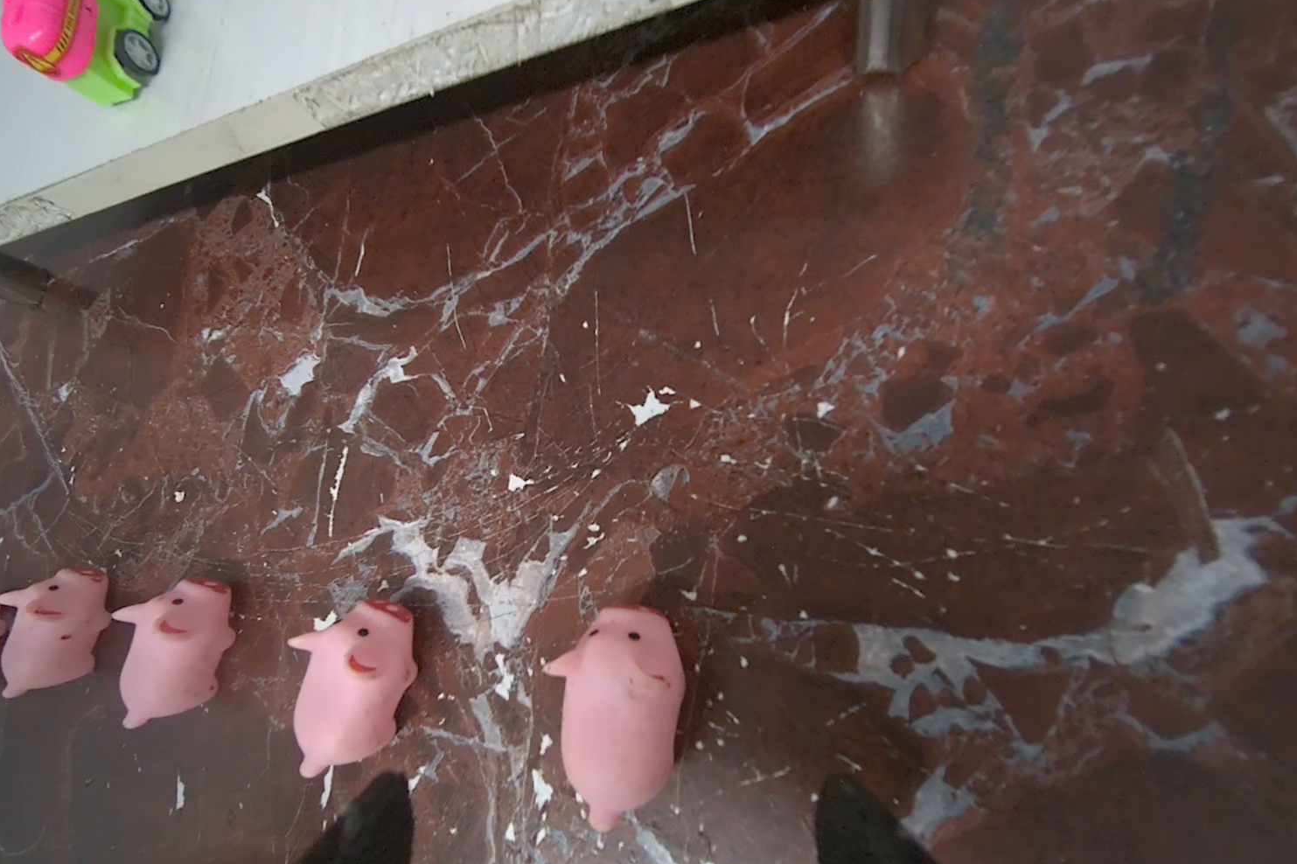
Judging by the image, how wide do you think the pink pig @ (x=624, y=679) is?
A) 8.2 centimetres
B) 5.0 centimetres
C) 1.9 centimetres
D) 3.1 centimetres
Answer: D
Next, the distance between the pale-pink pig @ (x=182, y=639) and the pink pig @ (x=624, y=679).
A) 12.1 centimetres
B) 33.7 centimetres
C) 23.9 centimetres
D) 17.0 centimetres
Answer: D
